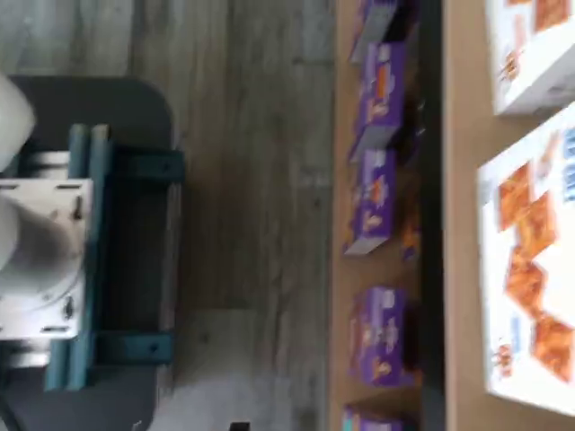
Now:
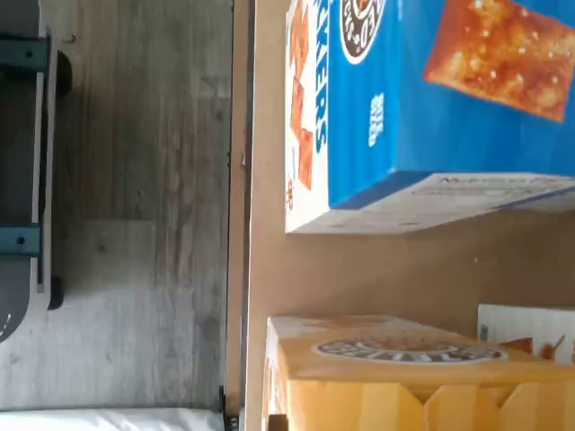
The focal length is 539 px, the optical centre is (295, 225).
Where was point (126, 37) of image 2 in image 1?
[231, 132]
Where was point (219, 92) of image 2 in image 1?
[317, 181]
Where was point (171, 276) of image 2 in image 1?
[269, 365]
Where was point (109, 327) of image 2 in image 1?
[209, 418]
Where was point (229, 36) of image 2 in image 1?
[327, 128]
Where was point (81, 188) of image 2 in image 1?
[186, 276]
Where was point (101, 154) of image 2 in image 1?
[205, 243]
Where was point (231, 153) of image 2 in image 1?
[332, 242]
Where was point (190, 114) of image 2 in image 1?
[290, 203]
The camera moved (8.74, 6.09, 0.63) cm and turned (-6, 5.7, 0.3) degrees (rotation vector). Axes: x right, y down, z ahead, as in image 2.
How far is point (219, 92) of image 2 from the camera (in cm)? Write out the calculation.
Same point in image 1: (317, 181)
Lens distortion: small
Corrected for the turn = (317, 181) rotated by (6, -5.7, -0.3) degrees = (263, 123)
Shift in x = 263 - 219 = 44 px
Pixels from centre = 263 - 295 = -32 px
Depth = (focal length * move right - pixels from centre * move ahead) / shift = (539 * 8.74 - (-32) * 0.63) / 44 = (4710.86 - (-20.16)) / 44 = 4731.02 / 44 = 107.5 cm
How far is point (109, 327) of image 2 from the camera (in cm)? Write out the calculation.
Same point in image 1: (209, 418)
Lens distortion: small
Corrected for the turn = (209, 418) rotated by (6, -5.7, -0.3) degrees = (157, 360)
Shift in x = 157 - 109 = 48 px
Pixels from centre = 157 - 295 = -138 px
Depth = (focal length * move right - pixels from centre * move ahead) / shift = (539 * 8.74 - (-138) * 0.63) / 48 = (4710.86 - (-86.94)) / 48 = 4797.8 / 48 = 100.0 cm
